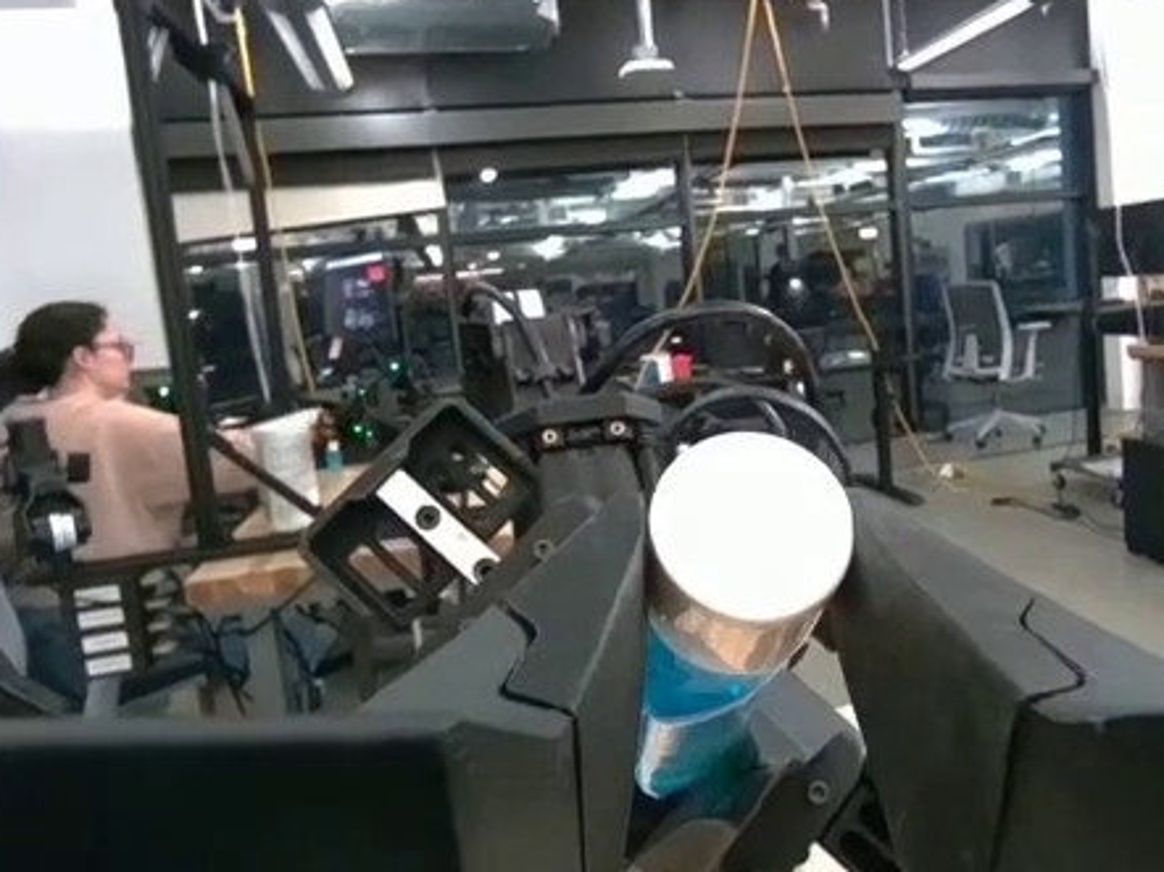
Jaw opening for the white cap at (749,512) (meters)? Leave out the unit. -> 0.023
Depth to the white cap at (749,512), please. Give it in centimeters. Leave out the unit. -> 9.8
